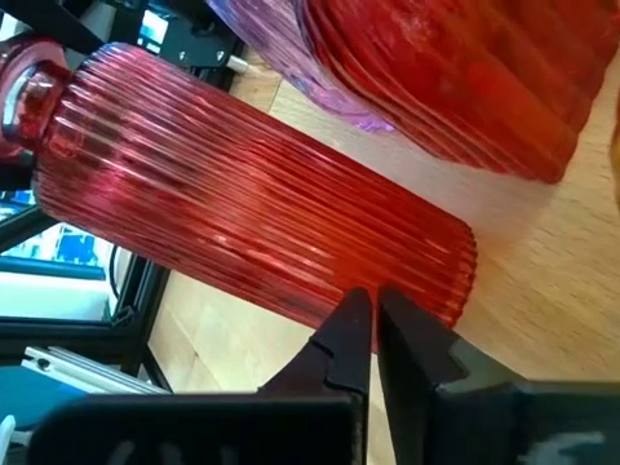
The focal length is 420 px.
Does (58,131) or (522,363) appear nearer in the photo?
(58,131)

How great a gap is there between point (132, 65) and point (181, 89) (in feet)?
0.05

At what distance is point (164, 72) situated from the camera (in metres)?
0.11

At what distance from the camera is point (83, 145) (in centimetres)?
11.0

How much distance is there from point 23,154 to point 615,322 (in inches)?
7.38

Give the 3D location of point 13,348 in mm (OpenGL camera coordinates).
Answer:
(-276, -108, -400)

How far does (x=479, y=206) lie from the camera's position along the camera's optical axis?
0.17m

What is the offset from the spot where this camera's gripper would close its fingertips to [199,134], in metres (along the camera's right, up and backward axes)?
(-0.045, 0.044, -0.003)

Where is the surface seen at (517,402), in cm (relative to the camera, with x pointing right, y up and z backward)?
(1.9, -1.5, -3.7)

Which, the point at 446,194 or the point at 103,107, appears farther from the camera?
the point at 446,194

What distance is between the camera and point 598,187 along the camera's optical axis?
0.450 ft

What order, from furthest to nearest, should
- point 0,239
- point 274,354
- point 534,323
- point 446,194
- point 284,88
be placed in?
point 0,239 > point 284,88 > point 274,354 > point 446,194 > point 534,323

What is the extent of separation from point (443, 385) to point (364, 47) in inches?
3.07

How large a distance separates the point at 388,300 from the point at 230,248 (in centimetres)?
4.4

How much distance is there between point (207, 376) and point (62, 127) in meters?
0.26

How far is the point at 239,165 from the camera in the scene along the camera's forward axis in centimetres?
11.3

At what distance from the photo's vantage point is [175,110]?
111 mm

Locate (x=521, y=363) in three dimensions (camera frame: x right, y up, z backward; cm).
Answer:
(7.9, -4.9, -15.3)

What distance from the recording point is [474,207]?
0.17m

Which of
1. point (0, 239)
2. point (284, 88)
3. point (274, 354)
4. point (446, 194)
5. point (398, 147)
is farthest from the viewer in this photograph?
point (0, 239)

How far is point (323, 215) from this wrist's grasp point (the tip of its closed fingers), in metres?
0.03

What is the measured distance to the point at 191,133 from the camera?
4.38 inches

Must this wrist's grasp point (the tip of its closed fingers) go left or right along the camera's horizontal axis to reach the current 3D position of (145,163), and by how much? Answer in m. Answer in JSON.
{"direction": "left", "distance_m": 0.058}

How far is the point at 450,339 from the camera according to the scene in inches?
2.87

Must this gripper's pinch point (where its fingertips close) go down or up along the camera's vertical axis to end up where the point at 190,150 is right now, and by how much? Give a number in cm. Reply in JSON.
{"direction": "up", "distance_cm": 4.0}

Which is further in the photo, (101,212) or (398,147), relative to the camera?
(398,147)
